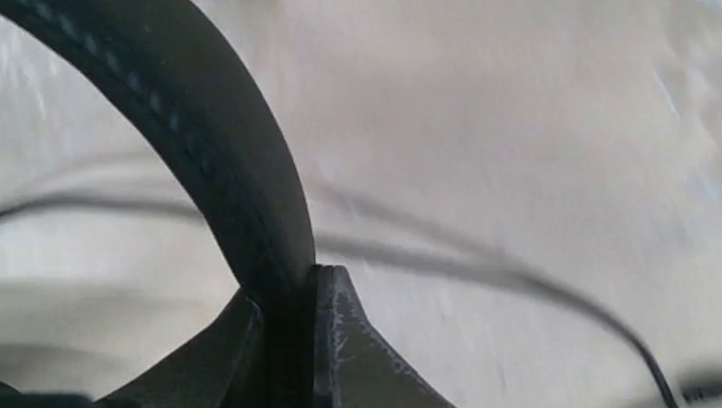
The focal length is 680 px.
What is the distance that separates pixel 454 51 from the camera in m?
0.213

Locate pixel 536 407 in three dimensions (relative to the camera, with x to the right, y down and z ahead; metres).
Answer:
(0.064, 0.074, 0.254)

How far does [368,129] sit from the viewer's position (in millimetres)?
215

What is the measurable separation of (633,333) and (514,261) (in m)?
0.057

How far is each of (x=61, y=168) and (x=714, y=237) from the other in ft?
0.737

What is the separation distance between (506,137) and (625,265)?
67mm

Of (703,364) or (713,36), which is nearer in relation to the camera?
(713,36)

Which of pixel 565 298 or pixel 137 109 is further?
pixel 565 298

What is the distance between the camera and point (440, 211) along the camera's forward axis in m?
0.226

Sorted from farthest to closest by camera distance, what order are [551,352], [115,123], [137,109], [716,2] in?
[551,352] → [716,2] → [115,123] → [137,109]

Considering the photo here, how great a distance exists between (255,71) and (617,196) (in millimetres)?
131

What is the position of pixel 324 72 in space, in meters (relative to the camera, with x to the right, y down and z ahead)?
(-0.012, -0.041, 0.208)

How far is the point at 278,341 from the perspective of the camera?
117 mm

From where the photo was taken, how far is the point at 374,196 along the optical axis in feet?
0.725

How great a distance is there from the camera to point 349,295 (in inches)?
5.02

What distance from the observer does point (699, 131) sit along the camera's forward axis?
0.235m

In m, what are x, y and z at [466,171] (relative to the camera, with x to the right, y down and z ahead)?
(0.035, -0.011, 0.224)

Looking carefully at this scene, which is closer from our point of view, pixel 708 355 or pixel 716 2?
pixel 716 2

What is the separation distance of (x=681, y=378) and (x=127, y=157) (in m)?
0.217

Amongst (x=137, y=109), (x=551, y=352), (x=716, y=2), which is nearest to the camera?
(x=137, y=109)

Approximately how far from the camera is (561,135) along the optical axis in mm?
226

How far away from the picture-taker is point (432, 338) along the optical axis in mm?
239

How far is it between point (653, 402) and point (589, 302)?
52mm
